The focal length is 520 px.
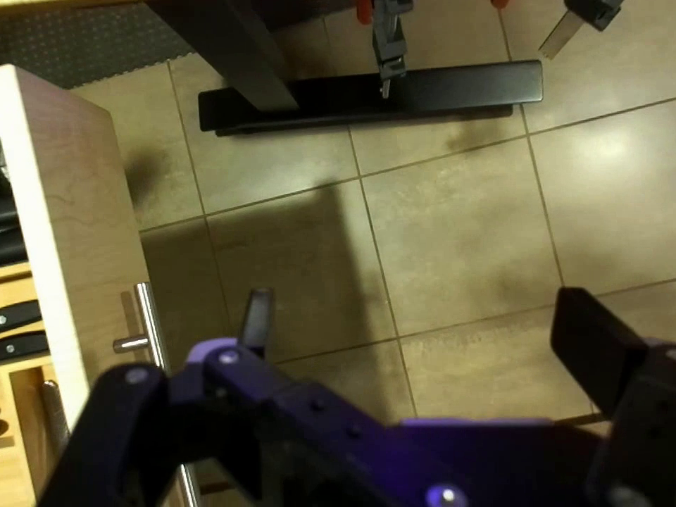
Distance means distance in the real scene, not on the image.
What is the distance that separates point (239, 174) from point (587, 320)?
1.04 metres

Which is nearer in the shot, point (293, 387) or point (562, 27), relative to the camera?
point (293, 387)

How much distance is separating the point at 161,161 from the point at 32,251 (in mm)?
880

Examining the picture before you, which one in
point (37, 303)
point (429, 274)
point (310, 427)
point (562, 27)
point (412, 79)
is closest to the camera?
point (310, 427)

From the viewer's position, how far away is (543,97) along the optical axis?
1071mm

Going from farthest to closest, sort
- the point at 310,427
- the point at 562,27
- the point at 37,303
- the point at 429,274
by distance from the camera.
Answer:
the point at 429,274, the point at 562,27, the point at 37,303, the point at 310,427

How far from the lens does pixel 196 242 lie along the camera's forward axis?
3.747 ft

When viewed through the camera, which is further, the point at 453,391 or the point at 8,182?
the point at 453,391

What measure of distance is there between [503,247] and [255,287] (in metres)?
0.54

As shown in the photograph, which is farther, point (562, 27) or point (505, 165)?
point (505, 165)

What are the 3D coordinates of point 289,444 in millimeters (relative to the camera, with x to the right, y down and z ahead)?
(-8, 33, 89)

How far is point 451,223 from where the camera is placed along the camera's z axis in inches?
43.13

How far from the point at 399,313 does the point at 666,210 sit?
1.872 feet

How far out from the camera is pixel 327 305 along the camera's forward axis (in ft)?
3.69

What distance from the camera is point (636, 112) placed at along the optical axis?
3.469 ft

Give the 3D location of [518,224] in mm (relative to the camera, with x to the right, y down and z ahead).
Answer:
(373, -61, 1084)

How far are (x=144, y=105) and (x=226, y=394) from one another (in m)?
1.17

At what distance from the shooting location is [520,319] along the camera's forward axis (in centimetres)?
109.1

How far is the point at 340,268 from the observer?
111.9 cm

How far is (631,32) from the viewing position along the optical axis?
41.48 inches

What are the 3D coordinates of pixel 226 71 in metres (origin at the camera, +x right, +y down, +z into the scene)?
(-0.151, -0.245, 0.692)

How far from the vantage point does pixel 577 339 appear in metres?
0.15

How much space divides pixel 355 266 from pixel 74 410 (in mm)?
830
